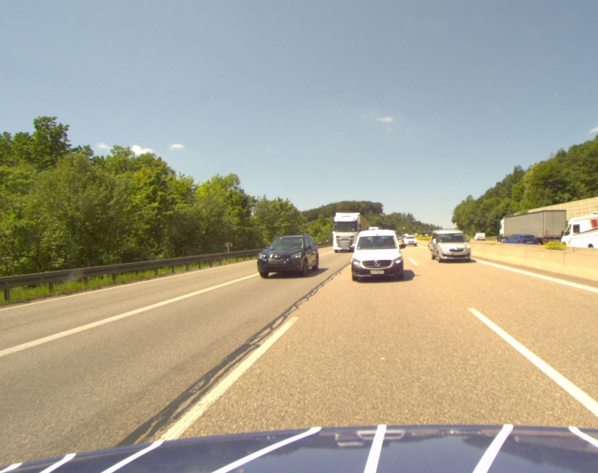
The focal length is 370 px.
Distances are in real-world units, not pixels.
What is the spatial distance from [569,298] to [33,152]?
46.8 meters

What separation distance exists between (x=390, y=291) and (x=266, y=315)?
399 centimetres

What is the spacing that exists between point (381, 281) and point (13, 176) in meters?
31.4

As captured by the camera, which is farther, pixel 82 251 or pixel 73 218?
pixel 82 251

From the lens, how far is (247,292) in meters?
12.3

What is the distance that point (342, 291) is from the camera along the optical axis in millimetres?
11372

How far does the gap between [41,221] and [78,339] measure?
1727 centimetres

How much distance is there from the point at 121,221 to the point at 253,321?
17.0 meters

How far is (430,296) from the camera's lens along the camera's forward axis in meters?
9.27

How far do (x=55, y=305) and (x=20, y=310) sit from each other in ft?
2.40

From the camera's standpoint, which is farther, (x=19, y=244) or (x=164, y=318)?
(x=19, y=244)

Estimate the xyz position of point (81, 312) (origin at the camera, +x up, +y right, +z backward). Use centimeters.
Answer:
(-186, -509, -1062)

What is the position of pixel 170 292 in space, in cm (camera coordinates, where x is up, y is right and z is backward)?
(-183, -396, -1353)

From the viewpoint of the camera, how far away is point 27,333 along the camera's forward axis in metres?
8.48

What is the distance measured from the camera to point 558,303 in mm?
7249

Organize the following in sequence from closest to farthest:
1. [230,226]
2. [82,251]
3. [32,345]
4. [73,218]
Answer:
[32,345] < [73,218] < [82,251] < [230,226]

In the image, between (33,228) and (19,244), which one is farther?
(19,244)

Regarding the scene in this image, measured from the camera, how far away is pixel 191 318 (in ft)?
29.0

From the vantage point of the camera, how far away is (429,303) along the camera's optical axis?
8436mm

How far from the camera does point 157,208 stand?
99.8 feet

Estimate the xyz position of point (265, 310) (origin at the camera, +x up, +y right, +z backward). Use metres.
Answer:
(-1.74, -0.65, -9.21)

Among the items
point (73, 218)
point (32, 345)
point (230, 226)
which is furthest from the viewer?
point (230, 226)

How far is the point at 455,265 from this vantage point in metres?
17.7
